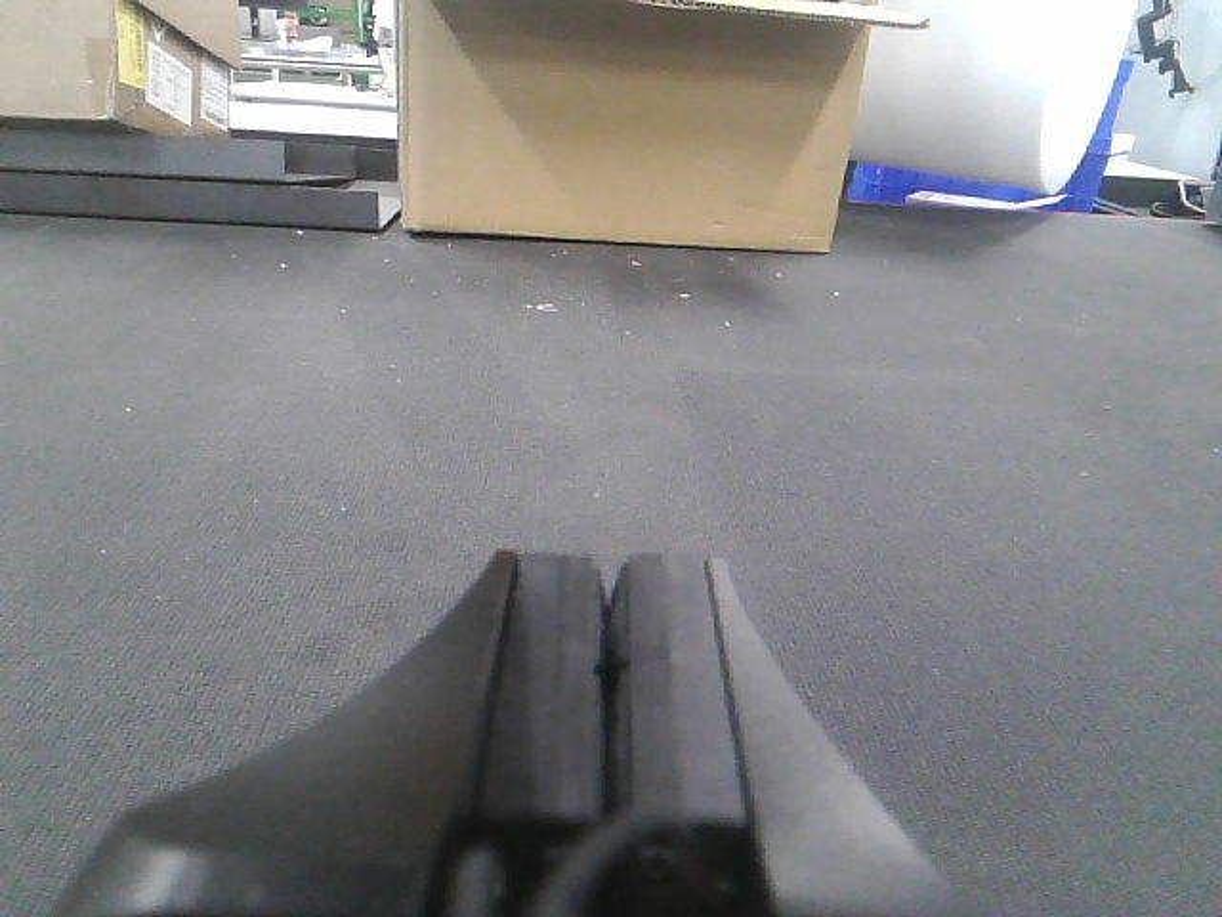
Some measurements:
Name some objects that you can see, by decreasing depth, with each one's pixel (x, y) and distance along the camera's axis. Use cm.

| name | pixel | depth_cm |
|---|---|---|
| blue plastic crate | [869, 182] | 139.9 |
| white plastic roll | [1016, 92] | 103.8 |
| brown cardboard box | [711, 123] | 92.5 |
| brown cardboard box | [149, 65] | 89.7 |

